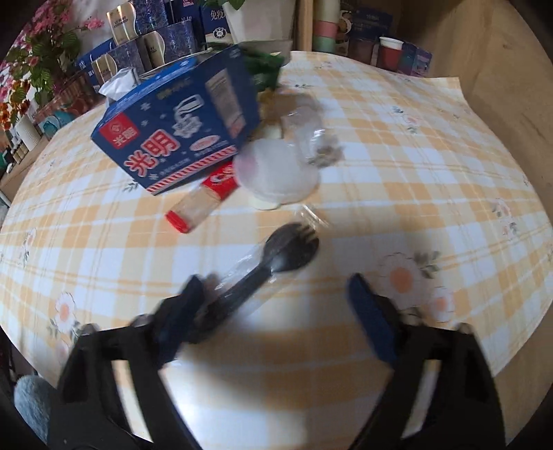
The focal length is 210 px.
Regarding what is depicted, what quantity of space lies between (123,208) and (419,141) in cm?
32.4

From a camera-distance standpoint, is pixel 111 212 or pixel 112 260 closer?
pixel 112 260

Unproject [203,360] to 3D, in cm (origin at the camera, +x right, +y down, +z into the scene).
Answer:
(-4.1, 7.8, 9.6)

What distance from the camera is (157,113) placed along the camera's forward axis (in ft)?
0.332

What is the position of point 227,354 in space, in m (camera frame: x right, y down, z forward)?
(-0.027, 0.073, 0.099)

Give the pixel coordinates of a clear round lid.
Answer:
(277, 173)

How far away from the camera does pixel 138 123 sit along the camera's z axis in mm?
101

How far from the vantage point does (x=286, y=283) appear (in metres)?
0.122

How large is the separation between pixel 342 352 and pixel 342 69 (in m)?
0.456

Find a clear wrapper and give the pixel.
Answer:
[273,260]

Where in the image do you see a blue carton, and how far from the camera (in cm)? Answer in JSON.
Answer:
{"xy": [176, 121], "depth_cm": 11.2}

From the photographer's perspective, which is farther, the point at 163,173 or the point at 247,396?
the point at 163,173

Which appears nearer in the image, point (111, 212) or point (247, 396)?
point (247, 396)

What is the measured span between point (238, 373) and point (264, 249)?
7.7 centimetres

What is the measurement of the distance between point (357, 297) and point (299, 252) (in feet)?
0.149

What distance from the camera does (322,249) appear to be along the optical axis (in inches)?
5.23

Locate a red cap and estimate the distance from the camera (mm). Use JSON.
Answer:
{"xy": [178, 221], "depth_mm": 137}

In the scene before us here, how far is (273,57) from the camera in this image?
4.67 inches

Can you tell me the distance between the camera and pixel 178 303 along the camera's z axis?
0.079m

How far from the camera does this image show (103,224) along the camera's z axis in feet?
0.480

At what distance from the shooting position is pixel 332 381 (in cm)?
8.9
